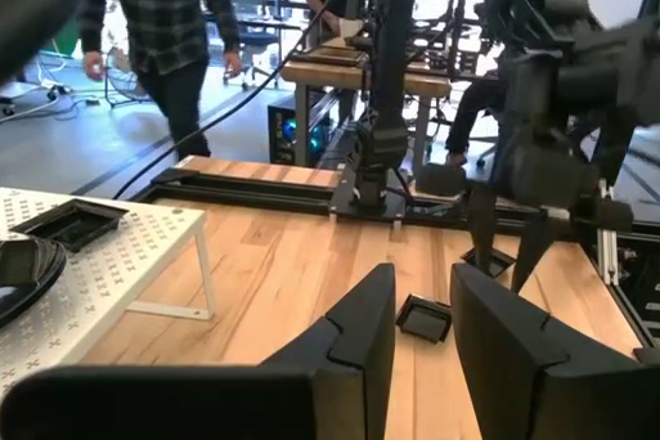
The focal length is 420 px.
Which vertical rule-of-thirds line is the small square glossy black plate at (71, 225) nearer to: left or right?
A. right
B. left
B. left
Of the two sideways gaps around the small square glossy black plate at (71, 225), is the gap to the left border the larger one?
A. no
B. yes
A. no
